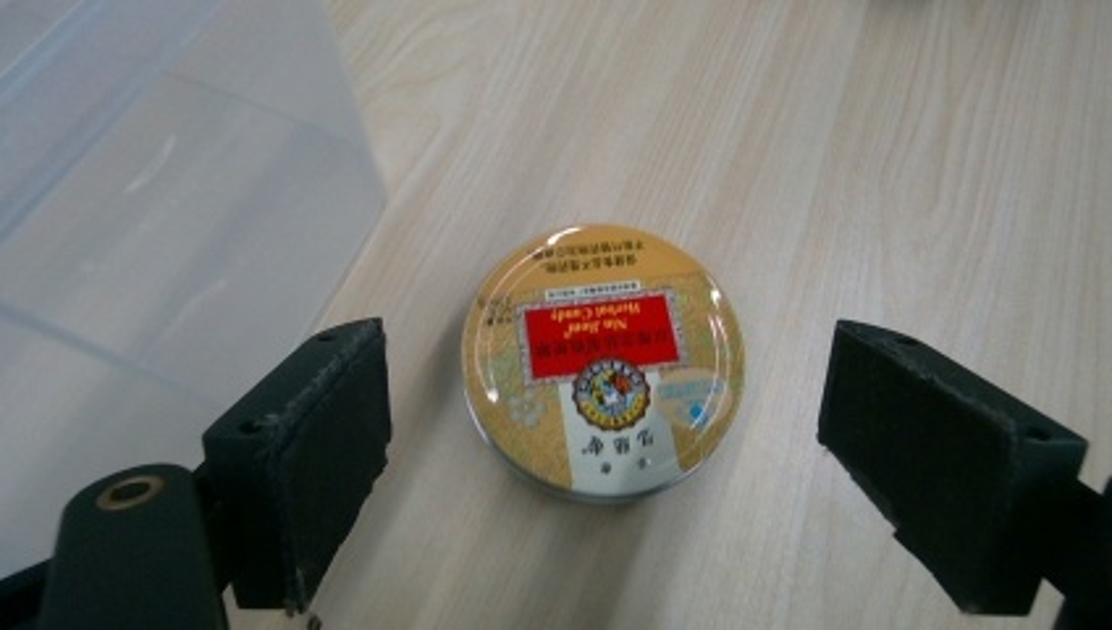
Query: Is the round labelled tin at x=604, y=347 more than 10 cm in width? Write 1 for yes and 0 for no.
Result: 0
